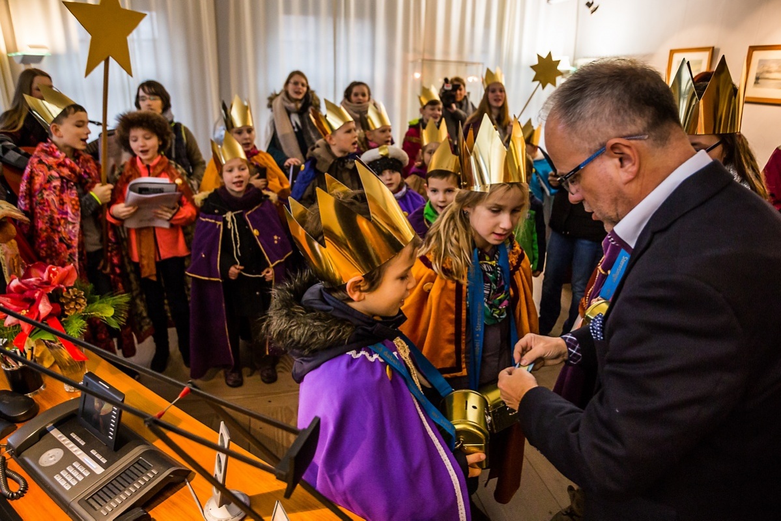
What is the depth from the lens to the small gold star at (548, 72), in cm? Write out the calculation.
Opposite edges: (550, 51), (550, 84)
Physical size across the line of sight ≈ 25.9 cm
Apparent size = 84 − 51 = 33 px
Focal length ≈ 500 px
Depth = focal length × physical size / apparent size = 500 × 25.9 / 33 = 392.4 cm
